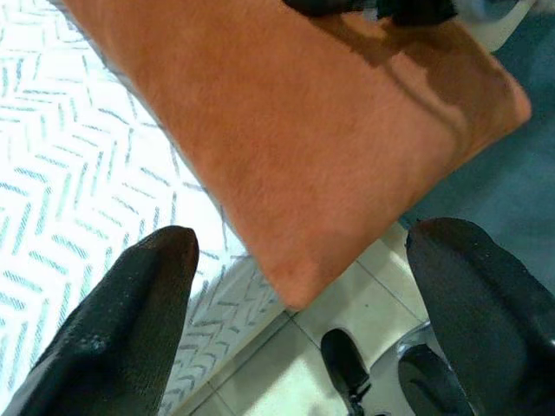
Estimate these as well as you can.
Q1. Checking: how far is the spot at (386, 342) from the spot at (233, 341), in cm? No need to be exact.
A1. I'd say 41 centimetres.

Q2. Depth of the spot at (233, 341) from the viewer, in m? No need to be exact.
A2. Somewhere near 0.38 metres.

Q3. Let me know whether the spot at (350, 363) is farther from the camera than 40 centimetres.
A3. Yes

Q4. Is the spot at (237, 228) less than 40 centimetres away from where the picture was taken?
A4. Yes

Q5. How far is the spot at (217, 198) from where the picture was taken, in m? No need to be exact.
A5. It's 0.25 metres away.

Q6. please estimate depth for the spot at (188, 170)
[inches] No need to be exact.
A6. Its depth is about 11 inches.

